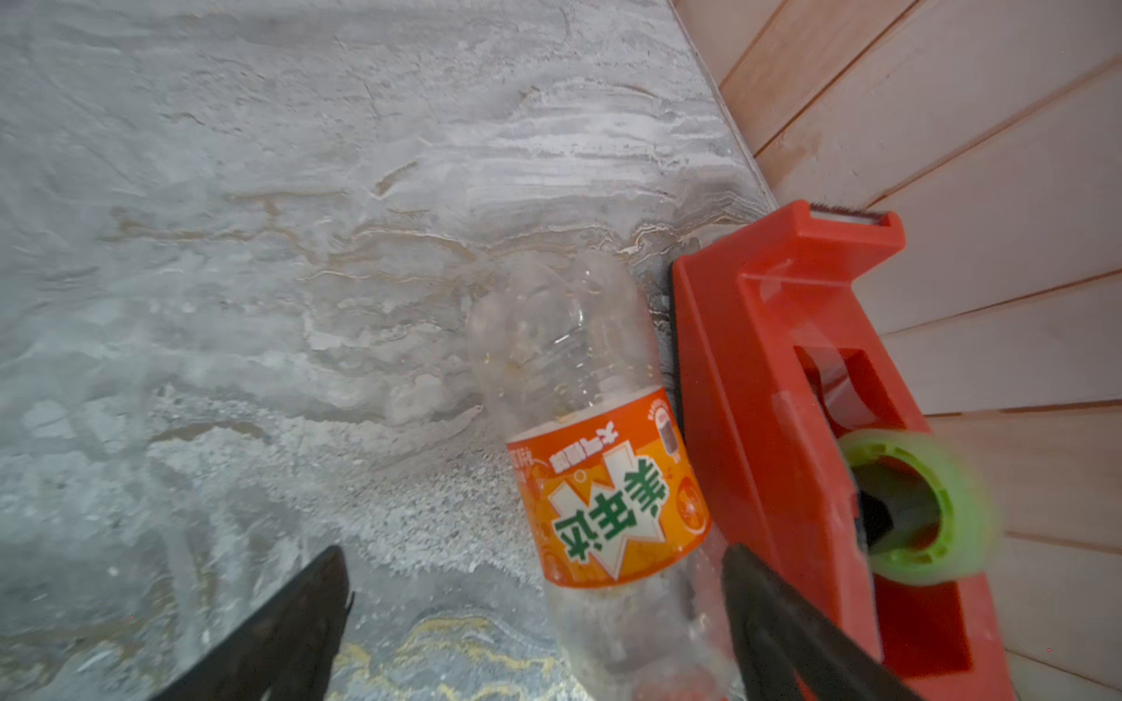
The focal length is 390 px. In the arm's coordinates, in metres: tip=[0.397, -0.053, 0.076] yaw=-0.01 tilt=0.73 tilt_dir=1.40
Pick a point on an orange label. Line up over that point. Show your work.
Orange label: pixel (606, 485)
Going straight down, the gripper lands at: (506, 521)
Gap right in the picture ≈ 0.023 m
Gap up in the picture ≈ 0.017 m
Picture right, in the arm's axes = (cos(yaw), sin(yaw)) = (cos(-0.01), sin(-0.01)) = (1.000, -0.010)
Picture up, in the arm's axes = (-sin(yaw), cos(yaw)) = (0.010, 1.000)
Move = gap right × picture right + gap up × picture up = 0.023 × (1.000, -0.010) + 0.017 × (0.010, 1.000) = (0.023, 0.017) m
Target = tip + move = (0.397, -0.053) + (0.023, 0.017) = (0.420, -0.036) m
Length of the move = √(0.023² + 0.017²) = 0.029 m
Lined up before the move (within 0.02 m)? 0.029 ≥ 0.02, so no
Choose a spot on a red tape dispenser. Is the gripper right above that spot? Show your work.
Red tape dispenser: pixel (789, 395)
Going straight down, the gripper lands at: (506, 521)
Gap right in the picture ≈ 0.082 m
Gap up in the picture ≈ 0.041 m
Picture right, in the arm's axes = (cos(yaw), sin(yaw)) = (cos(-0.01), sin(-0.01)) = (1.000, -0.010)
Picture up, in the arm's axes = (-sin(yaw), cos(yaw)) = (0.010, 1.000)
Move = gap right × picture right + gap up × picture up = 0.082 × (1.000, -0.010) + 0.041 × (0.010, 1.000) = (0.082, 0.040) m
Target = tip + move = (0.397, -0.053) + (0.082, 0.040) = (0.479, -0.013) m
Length of the move = √(0.082² + 0.040²) = 0.091 m
Lined up (within 0.02 m)? 0.091 ≥ 0.02, so no
